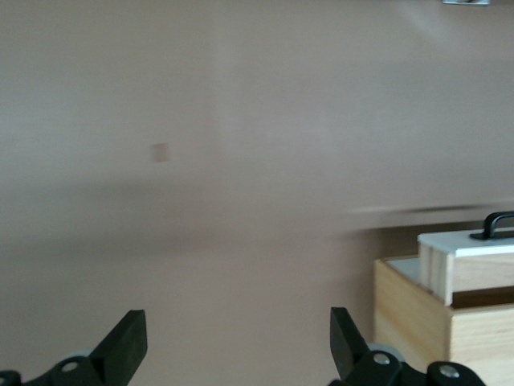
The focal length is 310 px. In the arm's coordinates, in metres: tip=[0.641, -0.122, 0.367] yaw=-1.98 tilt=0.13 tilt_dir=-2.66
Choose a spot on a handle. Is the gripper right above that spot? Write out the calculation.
Handle: pixel (491, 220)
Spot straight below the gripper: (232, 197)
Offset right in the picture ≈ 0.367 m
Offset up in the picture ≈ -0.026 m
Picture right, in the arm's axes = (cos(yaw), sin(yaw)) = (cos(-1.98), sin(-1.98)) = (-0.398, -0.917)
Picture up, in the arm's axes = (-sin(yaw), cos(yaw)) = (0.917, -0.398)
Move = offset right · picture right + offset up · picture up = 0.367 · (-0.398, -0.917) + (-0.026) · (0.917, -0.398) = (-0.170, -0.326) m
New position = tip + move = (0.641, -0.122) + (-0.170, -0.326) = (0.471, -0.448) m
Length of the move = √((-0.170)² + (-0.326)²) = 0.368 m
Lined up (within 0.02 m)? 0.368 ≥ 0.02, so no
